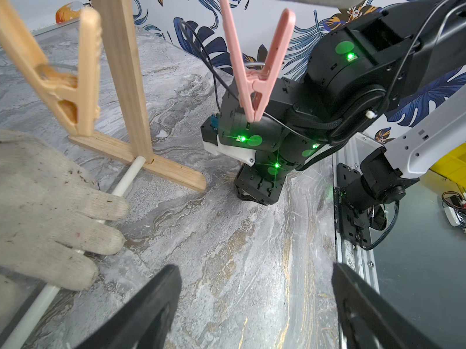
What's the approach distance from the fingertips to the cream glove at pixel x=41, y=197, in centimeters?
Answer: About 8.7 cm
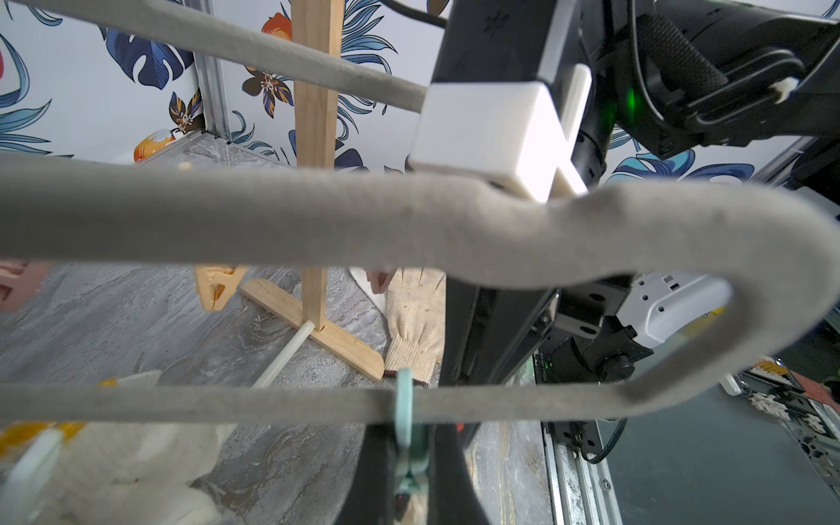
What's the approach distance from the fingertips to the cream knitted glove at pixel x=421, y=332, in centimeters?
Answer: About 27.7 cm
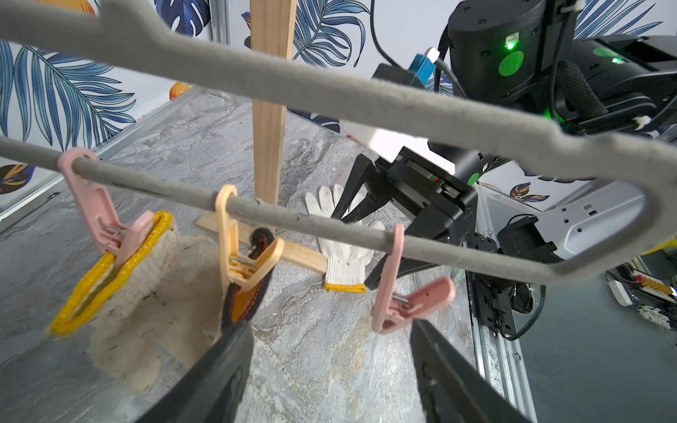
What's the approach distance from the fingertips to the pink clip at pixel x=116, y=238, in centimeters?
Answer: About 6.1 cm
